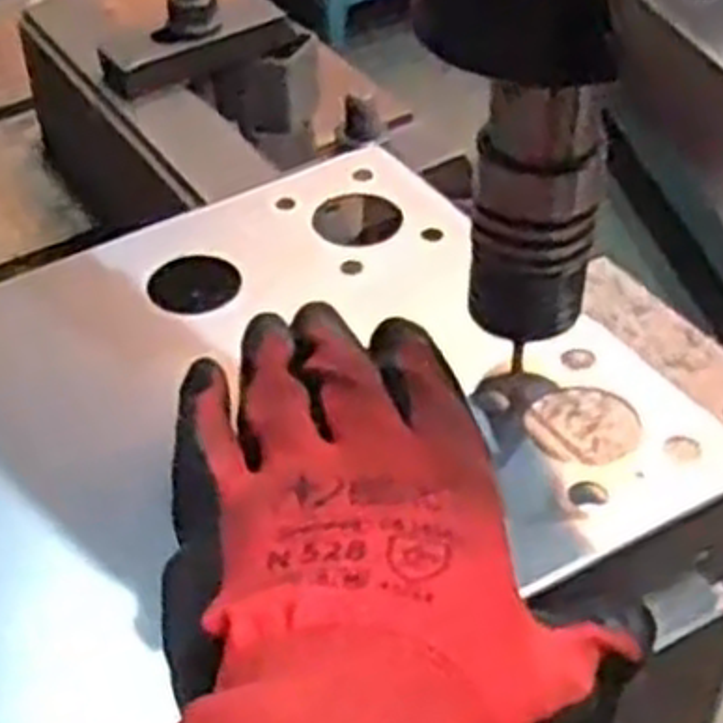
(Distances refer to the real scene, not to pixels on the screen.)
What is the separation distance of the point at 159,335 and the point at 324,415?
0.088 metres

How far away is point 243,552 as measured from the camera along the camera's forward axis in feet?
0.975

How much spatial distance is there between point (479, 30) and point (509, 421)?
0.406 feet

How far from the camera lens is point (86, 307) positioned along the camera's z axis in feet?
1.345

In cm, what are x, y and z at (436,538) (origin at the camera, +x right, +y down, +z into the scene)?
(1.7, 4.2, 29.1)

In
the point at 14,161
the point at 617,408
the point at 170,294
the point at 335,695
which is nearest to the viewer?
the point at 335,695

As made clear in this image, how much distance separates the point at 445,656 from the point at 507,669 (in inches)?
0.78

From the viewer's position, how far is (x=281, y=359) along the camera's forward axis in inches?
14.11

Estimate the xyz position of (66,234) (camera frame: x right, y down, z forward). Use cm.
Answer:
(-15.9, -6.9, 65.4)

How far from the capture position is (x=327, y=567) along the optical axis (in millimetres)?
285

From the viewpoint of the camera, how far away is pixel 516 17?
0.288m

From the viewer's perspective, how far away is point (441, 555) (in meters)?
0.287

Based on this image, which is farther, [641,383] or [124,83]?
[124,83]

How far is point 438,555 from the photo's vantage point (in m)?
0.287

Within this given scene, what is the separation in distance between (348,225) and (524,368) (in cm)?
14.9

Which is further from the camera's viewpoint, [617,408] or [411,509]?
[617,408]

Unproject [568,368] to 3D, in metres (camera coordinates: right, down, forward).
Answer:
(0.063, 0.003, 0.387)

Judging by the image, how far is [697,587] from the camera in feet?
1.248

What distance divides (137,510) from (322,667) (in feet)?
0.345

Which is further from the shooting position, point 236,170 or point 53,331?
point 236,170

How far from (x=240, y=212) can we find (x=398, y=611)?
0.217m

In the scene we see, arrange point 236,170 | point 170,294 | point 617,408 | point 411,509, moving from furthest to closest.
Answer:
point 236,170
point 170,294
point 617,408
point 411,509

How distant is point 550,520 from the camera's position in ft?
1.147
